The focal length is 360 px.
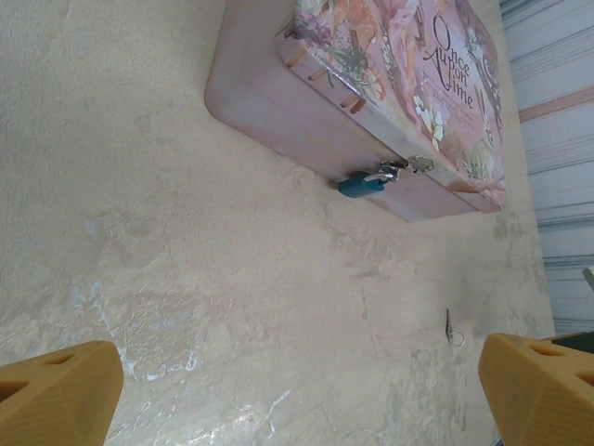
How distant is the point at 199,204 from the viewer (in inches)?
8.18

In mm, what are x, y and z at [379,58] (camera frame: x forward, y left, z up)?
(199, -48, 90)

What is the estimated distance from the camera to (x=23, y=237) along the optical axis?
15.1 cm

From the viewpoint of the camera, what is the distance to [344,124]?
0.675 feet

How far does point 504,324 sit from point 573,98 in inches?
18.73

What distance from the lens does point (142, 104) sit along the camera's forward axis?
0.636 feet

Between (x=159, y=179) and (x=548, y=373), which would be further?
(x=159, y=179)

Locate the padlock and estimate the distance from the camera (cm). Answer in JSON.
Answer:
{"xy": [361, 184], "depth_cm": 25.8}

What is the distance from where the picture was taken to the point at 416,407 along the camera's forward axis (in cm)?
32.0

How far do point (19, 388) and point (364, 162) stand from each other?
21.5 centimetres

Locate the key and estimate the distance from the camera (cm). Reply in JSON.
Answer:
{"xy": [447, 325], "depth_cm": 37.8}

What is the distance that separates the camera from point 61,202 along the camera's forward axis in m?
0.162

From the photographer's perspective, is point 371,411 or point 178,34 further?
point 371,411

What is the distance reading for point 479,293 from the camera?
442mm

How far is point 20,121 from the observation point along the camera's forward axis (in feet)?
0.512

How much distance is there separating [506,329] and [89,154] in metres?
0.526

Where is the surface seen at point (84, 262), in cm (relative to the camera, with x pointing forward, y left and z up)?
(16.5, 9.6, -1.9)

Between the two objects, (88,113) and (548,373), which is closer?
(548,373)

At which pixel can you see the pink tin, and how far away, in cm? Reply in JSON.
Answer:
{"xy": [371, 84], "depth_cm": 18.9}

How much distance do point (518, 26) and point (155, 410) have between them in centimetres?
91.0
